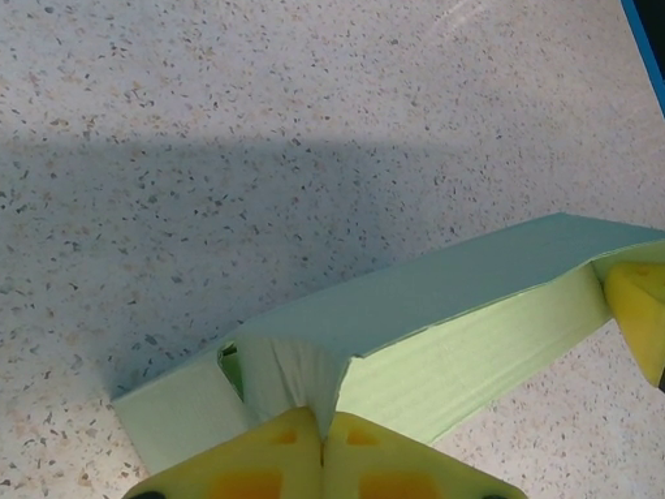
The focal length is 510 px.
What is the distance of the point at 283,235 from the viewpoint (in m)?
0.240

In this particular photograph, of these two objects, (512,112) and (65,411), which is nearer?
(65,411)

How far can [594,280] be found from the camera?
189 mm

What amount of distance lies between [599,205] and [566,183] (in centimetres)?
4.4

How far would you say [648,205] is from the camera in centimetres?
47.6

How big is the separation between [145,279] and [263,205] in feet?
0.219

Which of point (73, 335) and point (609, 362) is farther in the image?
point (609, 362)

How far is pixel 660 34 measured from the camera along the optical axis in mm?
618

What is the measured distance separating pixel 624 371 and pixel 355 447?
367 mm

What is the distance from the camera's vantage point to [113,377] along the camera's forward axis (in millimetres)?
181

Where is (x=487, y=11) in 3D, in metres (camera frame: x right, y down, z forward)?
(0.124, -0.191, 0.410)

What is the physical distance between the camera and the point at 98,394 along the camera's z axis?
17.7 centimetres

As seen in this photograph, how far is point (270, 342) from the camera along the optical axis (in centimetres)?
10.5

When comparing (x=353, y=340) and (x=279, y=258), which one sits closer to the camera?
(x=353, y=340)

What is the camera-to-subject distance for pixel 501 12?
423 millimetres

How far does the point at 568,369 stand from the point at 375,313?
0.272 meters

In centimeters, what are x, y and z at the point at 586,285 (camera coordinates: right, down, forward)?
(9.3, 1.3, 18.7)

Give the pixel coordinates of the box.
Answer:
(473,332)
